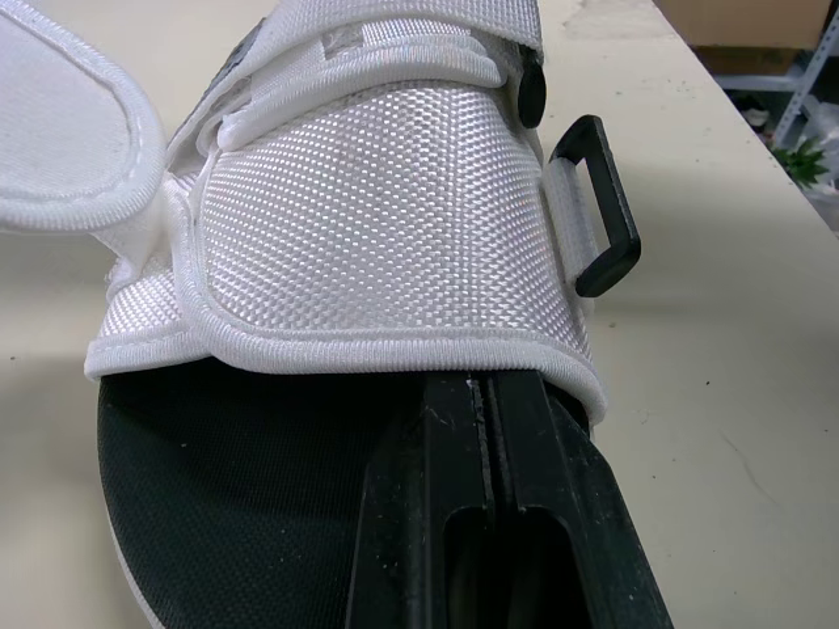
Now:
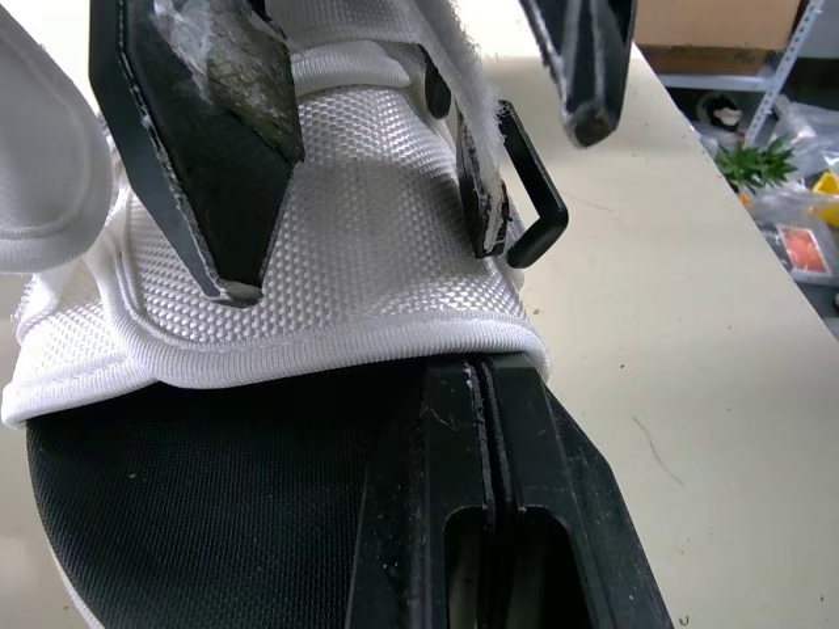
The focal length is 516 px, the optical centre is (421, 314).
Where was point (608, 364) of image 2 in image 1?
[693, 382]
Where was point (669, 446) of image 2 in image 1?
[764, 469]
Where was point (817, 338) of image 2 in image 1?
out of view
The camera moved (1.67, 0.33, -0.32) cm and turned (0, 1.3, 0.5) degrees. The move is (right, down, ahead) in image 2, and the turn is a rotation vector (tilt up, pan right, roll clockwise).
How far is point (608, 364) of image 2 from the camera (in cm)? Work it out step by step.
In image 1: (693, 382)
Lens distortion: small
With the camera's turn undone = (693, 382) rotated by (0, -1.3, -0.5) degrees = (679, 379)
Parallax in x = 679 - 608 = 71 px
Pixels from centre = 679 - 421 = 258 px
Depth = (focal length * move right - pixels from centre * move ahead) / parallax = (516 * 1.67 - 258 * (-0.32)) / 71 = (861.72 - (-82.56)) / 71 = 944.28 / 71 = 13.3 cm
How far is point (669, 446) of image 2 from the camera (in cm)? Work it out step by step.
In image 1: (764, 469)
Lens distortion: small
With the camera's turn undone = (764, 469) rotated by (0, -1.3, -0.5) degrees = (749, 464)
Parallax in x = 749 - 669 = 80 px
Pixels from centre = 749 - 421 = 328 px
Depth = (focal length * move right - pixels from centre * move ahead) / parallax = (516 * 1.67 - 328 * (-0.32)) / 80 = (861.72 - (-104.96)) / 80 = 966.68 / 80 = 12.1 cm
